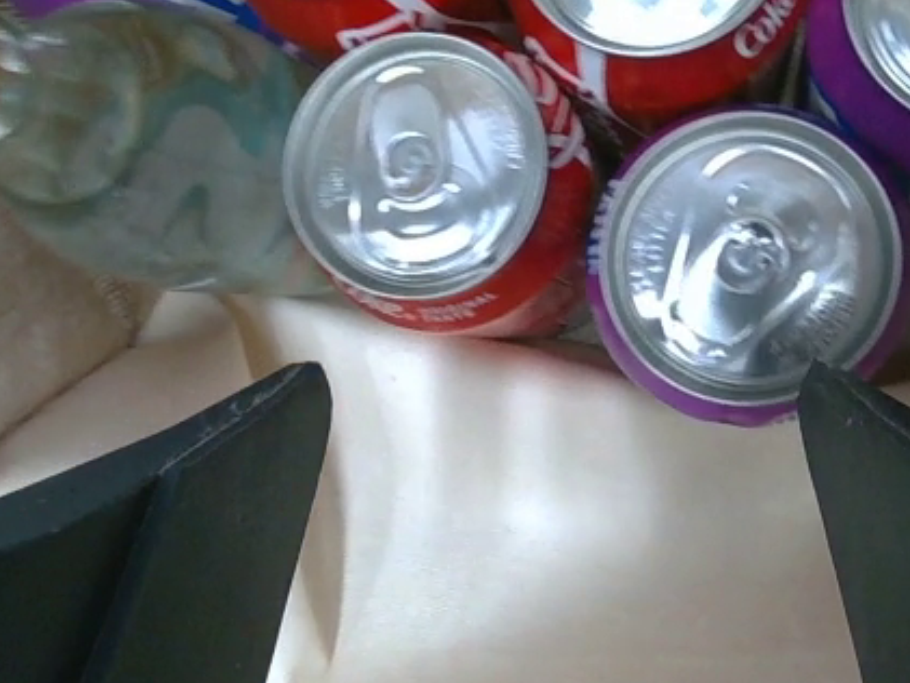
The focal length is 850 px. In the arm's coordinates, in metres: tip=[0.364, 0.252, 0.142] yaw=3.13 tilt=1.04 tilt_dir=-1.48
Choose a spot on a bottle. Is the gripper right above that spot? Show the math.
Bottle: pixel (143, 156)
Going straight down, the gripper lands at: (618, 395)
Error right in the image ≈ -0.086 m
Error up in the image ≈ 0.047 m
Image right, in the arm's axes = (cos(yaw), sin(yaw)) = (cos(3.13), sin(3.13)) = (-1.000, 0.012)
Image up, in the arm's axes = (-sin(yaw), cos(yaw)) = (-0.012, -1.000)
Move = error right × image right + error up × image up = -0.086 × (-1.000, 0.012) + 0.047 × (-0.012, -1.000) = (0.085, -0.048) m
Target = tip + move = (0.364, 0.252) + (0.085, -0.048) = (0.449, 0.204) m
Length of the move = √(0.085² + (-0.048)²) = 0.098 m
Lined up (within 0.02 m)? 0.098 ≥ 0.02, so no
